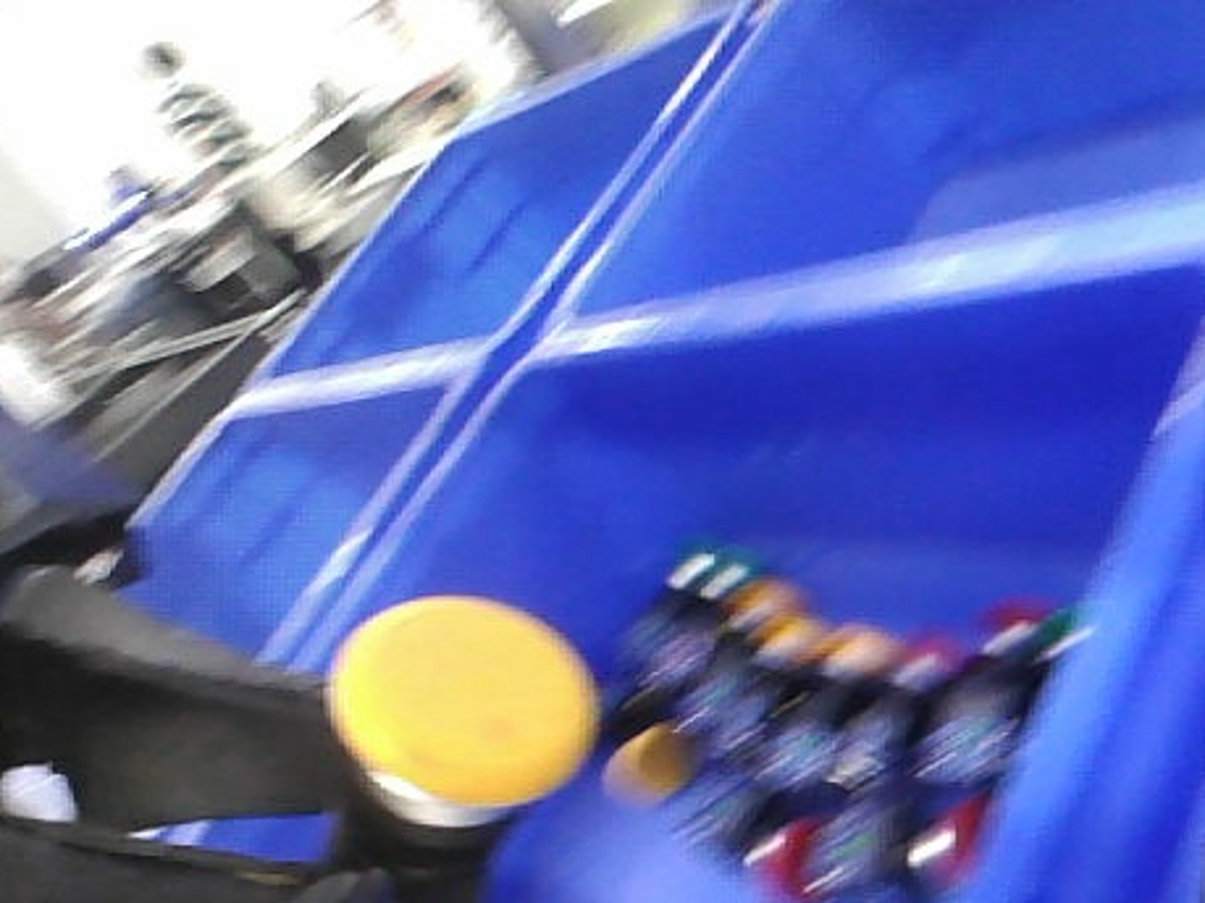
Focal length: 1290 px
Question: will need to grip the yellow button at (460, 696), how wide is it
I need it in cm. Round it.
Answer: 4 centimeters wide.

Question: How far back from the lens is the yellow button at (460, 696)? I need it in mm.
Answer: About 192 millimeters from the camera.

